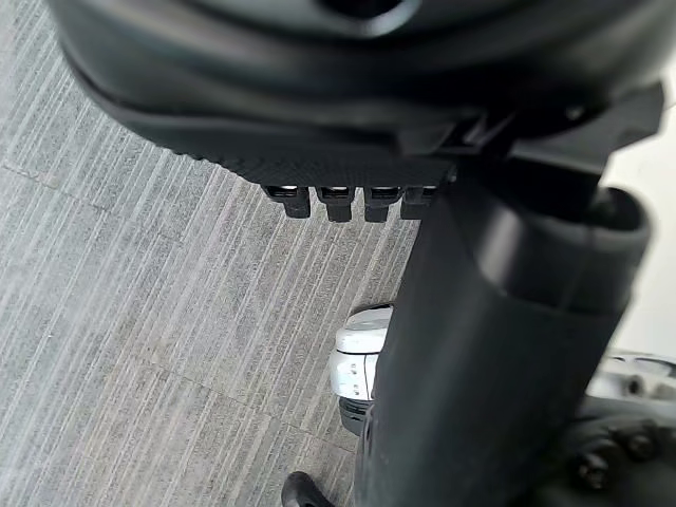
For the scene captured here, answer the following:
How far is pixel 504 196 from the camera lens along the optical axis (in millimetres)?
55

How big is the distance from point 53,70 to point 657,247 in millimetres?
1088

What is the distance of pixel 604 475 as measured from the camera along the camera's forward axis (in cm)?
6.9

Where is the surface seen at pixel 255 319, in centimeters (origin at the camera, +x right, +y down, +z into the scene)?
(-19.4, 9.7, 62.0)

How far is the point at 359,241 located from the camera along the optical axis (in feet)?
2.082

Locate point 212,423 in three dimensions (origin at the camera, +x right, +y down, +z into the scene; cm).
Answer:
(-26.9, 29.1, 60.2)

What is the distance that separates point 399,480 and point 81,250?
77.8cm

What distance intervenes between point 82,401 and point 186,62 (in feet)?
2.613

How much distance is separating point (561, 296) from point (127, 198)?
77.1cm

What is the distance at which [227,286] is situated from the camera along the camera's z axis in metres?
0.625

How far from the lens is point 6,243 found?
2.033 ft

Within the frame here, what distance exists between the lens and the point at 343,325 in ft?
2.027

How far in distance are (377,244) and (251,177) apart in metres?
0.556

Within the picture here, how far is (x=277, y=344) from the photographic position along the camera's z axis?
0.616 meters

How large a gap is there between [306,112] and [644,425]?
101 millimetres

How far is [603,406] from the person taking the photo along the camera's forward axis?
0.081m

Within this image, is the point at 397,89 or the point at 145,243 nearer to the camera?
the point at 397,89

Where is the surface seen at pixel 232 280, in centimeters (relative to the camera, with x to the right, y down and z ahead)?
(-24.1, 2.0, 62.7)

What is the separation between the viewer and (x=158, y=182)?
2.087 ft

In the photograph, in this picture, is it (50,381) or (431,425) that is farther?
(50,381)
